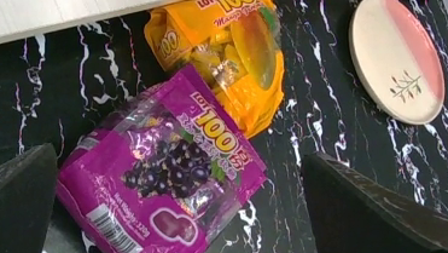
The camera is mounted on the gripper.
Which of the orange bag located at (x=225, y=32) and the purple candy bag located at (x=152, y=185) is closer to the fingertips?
purple candy bag
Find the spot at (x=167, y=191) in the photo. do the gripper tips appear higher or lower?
higher
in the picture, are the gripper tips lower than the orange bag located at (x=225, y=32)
yes
